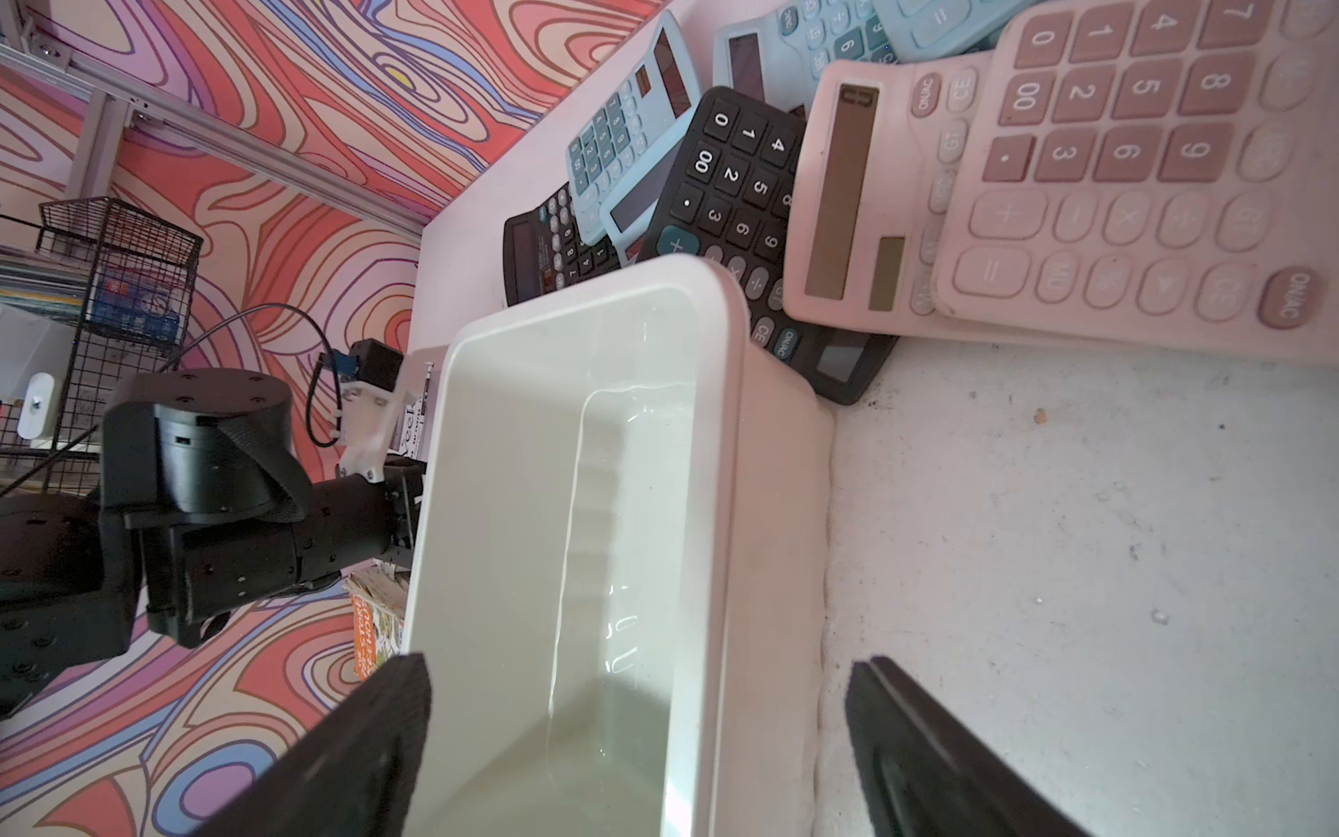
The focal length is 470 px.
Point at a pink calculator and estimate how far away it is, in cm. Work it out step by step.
Location: (890, 117)
Endpoints: (928, 335), (936, 61)
Size in pixels = √((936 - 928)² + (335 - 61)²) = 274 px
Real size ≈ 12.2 cm
Depth = focal length × real size / size in pixels = 470 × 12.2 / 274 = 20.9 cm
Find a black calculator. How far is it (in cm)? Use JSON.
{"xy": [722, 210], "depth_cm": 26.4}
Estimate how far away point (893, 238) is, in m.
0.23
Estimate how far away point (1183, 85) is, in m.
0.16
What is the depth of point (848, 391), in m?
0.26
